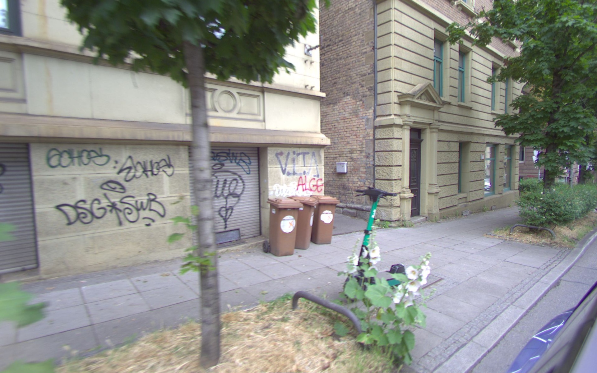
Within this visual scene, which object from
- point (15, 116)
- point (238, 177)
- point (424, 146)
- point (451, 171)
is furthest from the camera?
point (451, 171)

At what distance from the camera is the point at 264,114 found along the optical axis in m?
5.79

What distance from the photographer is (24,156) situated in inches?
148

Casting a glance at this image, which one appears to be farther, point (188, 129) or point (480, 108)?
point (480, 108)

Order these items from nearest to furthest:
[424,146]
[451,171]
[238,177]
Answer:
[238,177] → [424,146] → [451,171]

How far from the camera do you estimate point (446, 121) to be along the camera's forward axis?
10512 millimetres

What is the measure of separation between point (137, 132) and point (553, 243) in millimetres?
8429

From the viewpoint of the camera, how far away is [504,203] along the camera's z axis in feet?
47.8

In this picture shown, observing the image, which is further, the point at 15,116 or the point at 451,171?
the point at 451,171

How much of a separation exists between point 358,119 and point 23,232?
8064 mm

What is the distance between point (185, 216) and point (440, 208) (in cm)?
826

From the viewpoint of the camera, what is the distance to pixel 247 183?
19.2ft

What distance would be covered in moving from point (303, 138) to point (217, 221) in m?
2.27

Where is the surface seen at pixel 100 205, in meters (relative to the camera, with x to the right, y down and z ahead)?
(-2.54, 0.28, 4.04)

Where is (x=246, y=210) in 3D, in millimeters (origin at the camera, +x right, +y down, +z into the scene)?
(-905, 506, 5853)

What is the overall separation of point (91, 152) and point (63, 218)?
2.78 ft

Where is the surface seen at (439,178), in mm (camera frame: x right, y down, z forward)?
(4839, -155, 10276)

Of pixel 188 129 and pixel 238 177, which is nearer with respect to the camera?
pixel 188 129

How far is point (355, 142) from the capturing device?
9.57 m

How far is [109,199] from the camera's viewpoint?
13.6 feet

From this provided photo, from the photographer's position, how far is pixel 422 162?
991 centimetres

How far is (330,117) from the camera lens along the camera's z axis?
1023cm

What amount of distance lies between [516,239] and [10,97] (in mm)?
9407
